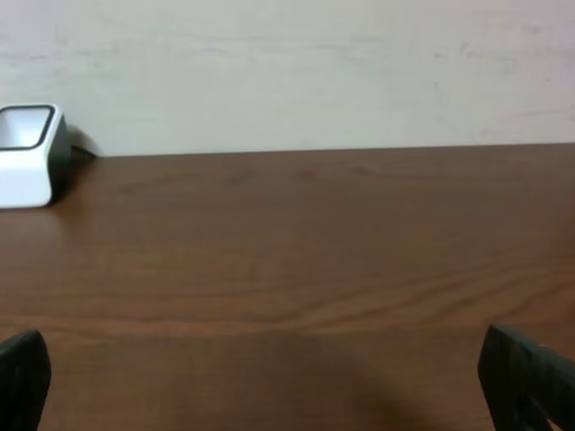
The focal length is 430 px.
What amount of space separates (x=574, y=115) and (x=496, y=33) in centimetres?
18.7

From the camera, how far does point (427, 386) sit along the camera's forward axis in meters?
0.286

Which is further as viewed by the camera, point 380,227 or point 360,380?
point 380,227

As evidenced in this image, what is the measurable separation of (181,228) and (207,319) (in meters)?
0.134

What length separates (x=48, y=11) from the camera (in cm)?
49.3

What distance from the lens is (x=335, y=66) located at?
574 millimetres

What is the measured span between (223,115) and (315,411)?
0.426 m

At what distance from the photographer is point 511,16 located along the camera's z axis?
0.571m

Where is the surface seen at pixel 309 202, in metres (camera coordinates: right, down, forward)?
(0.024, -0.015, 0.492)

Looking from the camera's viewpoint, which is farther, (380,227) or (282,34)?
(282,34)

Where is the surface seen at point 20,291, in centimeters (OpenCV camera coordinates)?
(-22.7, 6.5, 34.8)

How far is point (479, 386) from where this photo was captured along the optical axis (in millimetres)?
288

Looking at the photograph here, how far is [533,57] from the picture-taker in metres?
0.602

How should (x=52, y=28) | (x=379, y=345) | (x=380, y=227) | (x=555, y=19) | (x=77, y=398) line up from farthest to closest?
1. (x=555, y=19)
2. (x=52, y=28)
3. (x=380, y=227)
4. (x=379, y=345)
5. (x=77, y=398)

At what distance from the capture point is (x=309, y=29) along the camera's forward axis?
0.545 metres

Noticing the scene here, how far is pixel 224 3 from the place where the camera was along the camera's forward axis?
1.695ft

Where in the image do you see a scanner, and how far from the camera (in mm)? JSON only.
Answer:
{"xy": [17, 154], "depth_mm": 437}

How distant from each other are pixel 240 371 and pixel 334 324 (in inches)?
3.20
